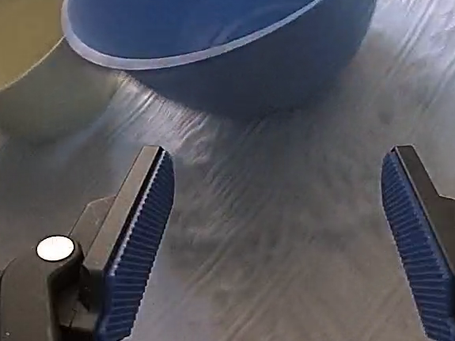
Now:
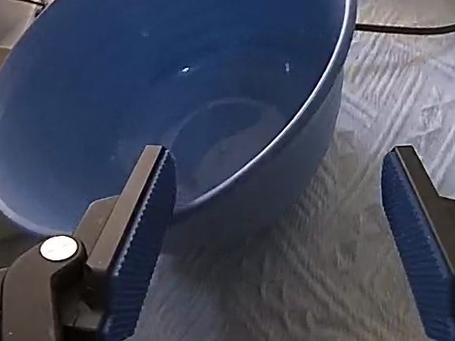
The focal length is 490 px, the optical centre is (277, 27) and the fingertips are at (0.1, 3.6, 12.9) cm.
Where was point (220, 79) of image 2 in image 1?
out of view
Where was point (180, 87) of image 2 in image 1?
out of view
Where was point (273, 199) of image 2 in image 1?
[313, 76]
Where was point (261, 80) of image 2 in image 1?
out of view
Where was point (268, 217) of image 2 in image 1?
[309, 90]
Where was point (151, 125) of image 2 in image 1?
[205, 27]
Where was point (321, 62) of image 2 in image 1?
out of view
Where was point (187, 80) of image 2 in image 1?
out of view
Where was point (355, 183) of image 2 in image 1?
[389, 68]
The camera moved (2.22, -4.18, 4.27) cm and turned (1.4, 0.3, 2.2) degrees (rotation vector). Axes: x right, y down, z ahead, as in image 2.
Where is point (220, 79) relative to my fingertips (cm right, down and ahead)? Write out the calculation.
In image 1: out of view, so can't triangulate
Depth ≈ 25.0 cm
Right of the camera = (x - centre x) × depth / focal length = (220 - 277) × 25.0 / 490 = -2.9 cm
Down from the camera = (y - centre y) × depth / focal length = (79 - 27) × 25.0 / 490 = 2.7 cm
From the fingertips = (right, down, depth) - fingertips = (-2.9, 2.7, 25.0) - (0.1, 3.6, 12.9) = (-3.0, -0.9, 12.1) cm
Between the fingers? no
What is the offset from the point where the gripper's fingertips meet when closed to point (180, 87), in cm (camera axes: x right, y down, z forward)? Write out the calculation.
In image 1: out of view, so can't triangulate
Depth ≈ 25.3 cm
Right of the camera = (x - centre x) × depth / focal length = (180 - 277) × 25.3 / 490 = -5.0 cm
Down from the camera = (y - centre y) × depth / focal length = (87 - 27) × 25.3 / 490 = 3.1 cm
From the fingertips = (right, down, depth) - fingertips = (-5.0, 3.1, 25.3) - (0.1, 3.6, 12.9) = (-5.1, -0.5, 12.4) cm
Between the fingers? no
